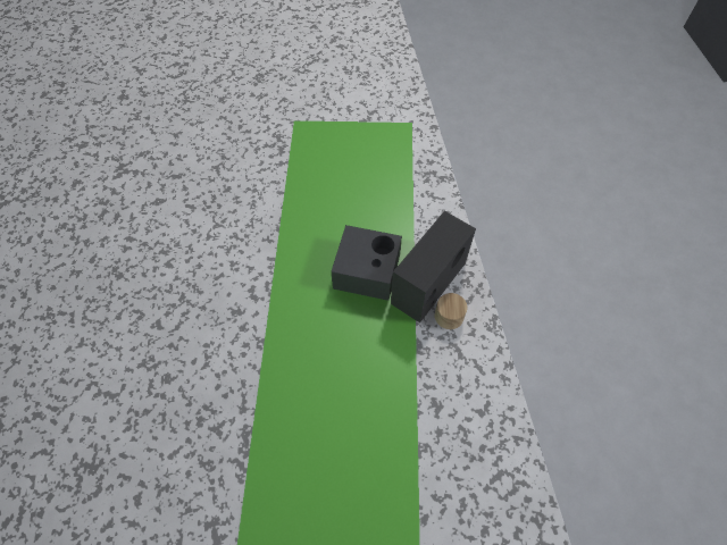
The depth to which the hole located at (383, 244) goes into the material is 3.3 cm.
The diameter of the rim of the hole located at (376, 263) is 1.4 cm.
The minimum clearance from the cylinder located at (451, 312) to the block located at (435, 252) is 0.6 cm.
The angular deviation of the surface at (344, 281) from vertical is 1 deg.
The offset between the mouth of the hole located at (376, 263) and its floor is 1.0 cm.
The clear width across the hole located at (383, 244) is 3.2 cm.
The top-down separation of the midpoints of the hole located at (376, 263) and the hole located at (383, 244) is 3.1 cm.
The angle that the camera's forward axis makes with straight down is 30 deg.
